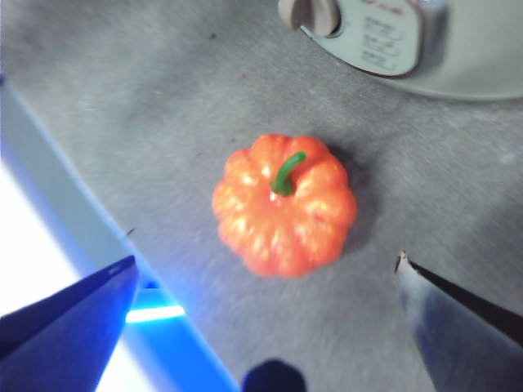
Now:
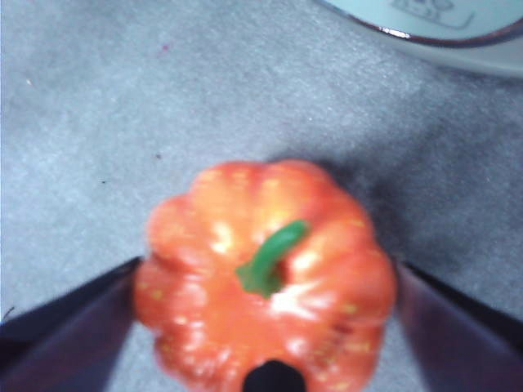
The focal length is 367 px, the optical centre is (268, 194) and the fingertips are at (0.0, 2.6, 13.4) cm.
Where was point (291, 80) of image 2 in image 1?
[318, 98]
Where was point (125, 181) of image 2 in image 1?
[211, 155]
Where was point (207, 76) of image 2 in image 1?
[267, 94]
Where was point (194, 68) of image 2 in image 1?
[261, 88]
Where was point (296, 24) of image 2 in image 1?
[324, 65]
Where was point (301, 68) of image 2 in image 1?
[325, 91]
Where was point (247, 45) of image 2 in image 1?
[293, 76]
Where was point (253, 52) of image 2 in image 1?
[297, 80]
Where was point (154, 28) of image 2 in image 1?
[238, 64]
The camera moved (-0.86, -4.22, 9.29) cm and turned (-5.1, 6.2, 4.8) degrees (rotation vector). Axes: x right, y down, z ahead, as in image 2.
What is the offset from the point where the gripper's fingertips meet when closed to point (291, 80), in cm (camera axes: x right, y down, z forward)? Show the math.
Match in image 1: (318, 98)
Lens distortion: small
Corrected for the turn = (318, 98) rotated by (5.1, -6.2, -4.8) degrees = (269, 61)
Disparity in x = 269 - 291 = -22 px
Pixels from centre = 269 - 268 = 1 px
Depth = (focal length * move right - pixels from centre * move ahead) / disparity = (367 * (-0.86) - 1 * 9.29) / (-22) = (-315.62 - 9.29) / (-22) = -324.91 / (-22) = 14.8 cm
Right of the camera = (x - centre x) * depth / focal length = (291 - 268) * 14.8 / 367 = 0.9 cm
Down from the camera = (y - centre y) * depth / focal length = (80 - 194) * 14.8 / 367 = -4.6 cm
Offset = (right, down, depth) - fingertips = (0.9, -4.6, 14.8) - (0.0, 2.6, 13.4) = (0.9, -7.2, 1.4) cm
Is that point where the fingertips would close? no
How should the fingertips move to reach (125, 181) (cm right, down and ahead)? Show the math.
Match in image 1: (211, 155)
Lens distortion: small
Corrected for the turn = (211, 155) rotated by (5.1, -6.2, -4.8) degrees = (164, 127)
Disparity in y = 127 - 181 = -54 px
Pixels from centre = 127 - 194 = -67 px
Depth = (focal length * move down - pixels from centre * move ahead) / disparity = (367 * (-4.22) - (-67) * 9.29) / (-54) = (-1548.74 - (-622.43)) / (-54) = -926.31 / (-54) = 17.2 cm
Right of the camera = (x - centre x) * depth / focal length = (125 - 268) * 17.2 / 367 = -6.7 cm
Down from the camera = (y - centre y) * depth / focal length = (181 - 194) * 17.2 / 367 = -0.6 cm
Offset = (right, down, depth) - fingertips = (-6.7, -0.6, 17.2) - (0.0, 2.6, 13.4) = (-6.7, -3.2, 3.8) cm
Is that point where the fingertips would close? no
